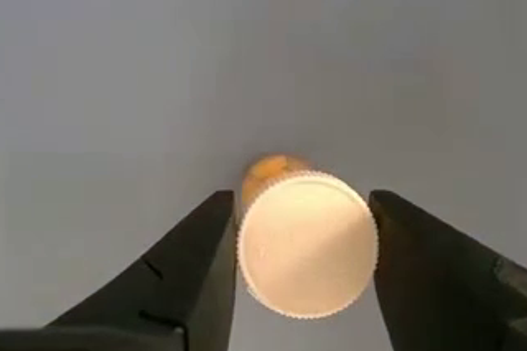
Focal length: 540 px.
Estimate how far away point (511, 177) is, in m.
0.163
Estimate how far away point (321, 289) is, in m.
0.095
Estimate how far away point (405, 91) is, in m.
0.161
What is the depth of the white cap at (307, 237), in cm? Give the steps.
Real size ~ 2.6 cm
Edge pixels: (307, 172), (307, 317)
Apparent size = 317 - 172 = 145 px
Depth = focal length * real size / apparent size = 540 * 2.6 / 145 = 9.7 cm
